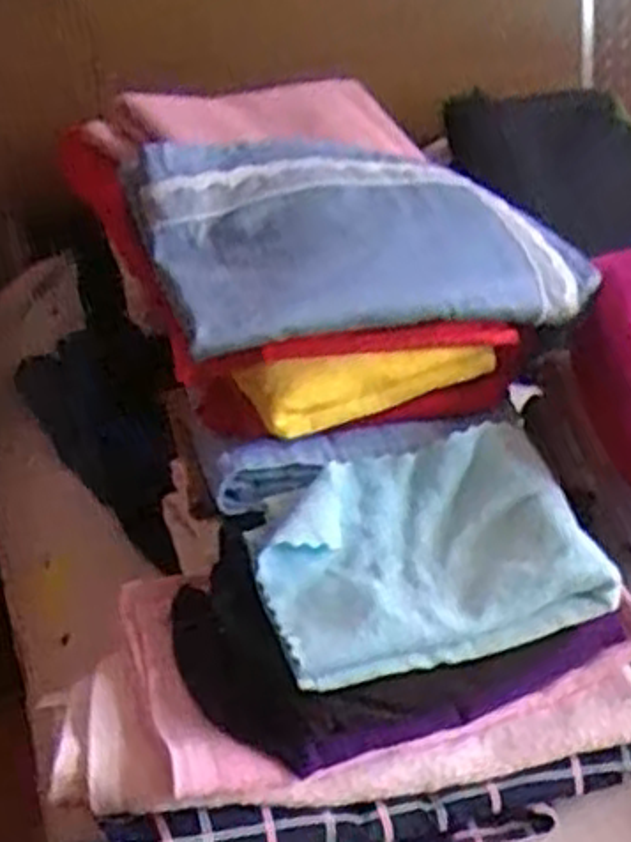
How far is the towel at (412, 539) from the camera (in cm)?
66.5
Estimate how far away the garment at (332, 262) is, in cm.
75.2
